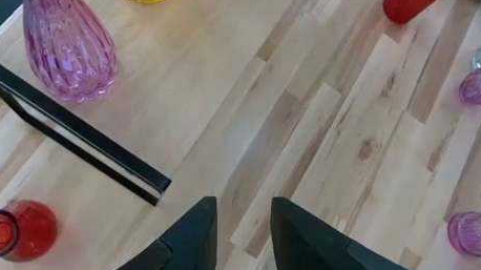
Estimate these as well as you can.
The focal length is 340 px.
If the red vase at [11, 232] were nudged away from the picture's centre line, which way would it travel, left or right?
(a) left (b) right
a
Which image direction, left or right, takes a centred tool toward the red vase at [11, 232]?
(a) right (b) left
b
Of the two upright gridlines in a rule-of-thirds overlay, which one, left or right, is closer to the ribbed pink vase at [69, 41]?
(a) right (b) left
b
